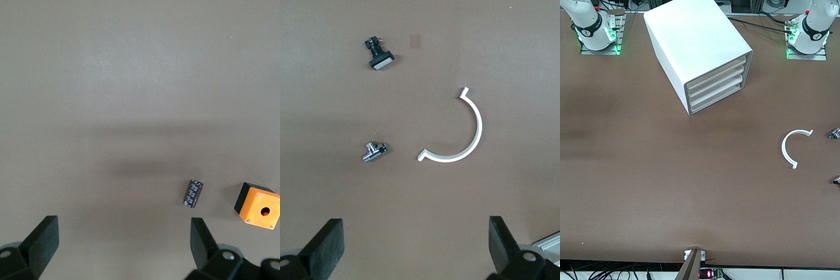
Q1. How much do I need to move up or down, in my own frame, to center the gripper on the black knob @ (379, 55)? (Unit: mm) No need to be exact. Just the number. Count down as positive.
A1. -184

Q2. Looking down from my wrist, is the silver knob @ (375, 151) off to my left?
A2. yep

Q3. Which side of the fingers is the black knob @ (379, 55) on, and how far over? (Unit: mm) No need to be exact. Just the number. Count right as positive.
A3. -102

